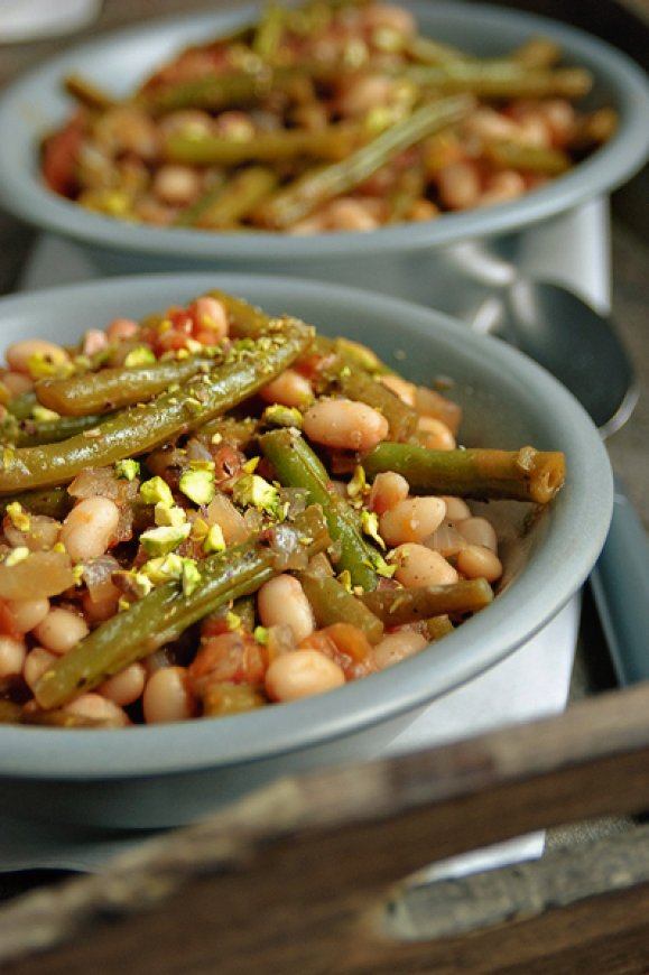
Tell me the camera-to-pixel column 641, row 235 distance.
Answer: Approx. 50.0 cm.
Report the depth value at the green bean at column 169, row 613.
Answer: Approx. 26.6 cm.
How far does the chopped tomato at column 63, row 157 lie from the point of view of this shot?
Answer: Approx. 44.9 cm.
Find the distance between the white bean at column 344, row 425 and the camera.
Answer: Approx. 29.5 cm.
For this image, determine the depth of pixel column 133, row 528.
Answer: Approx. 28.2 cm.
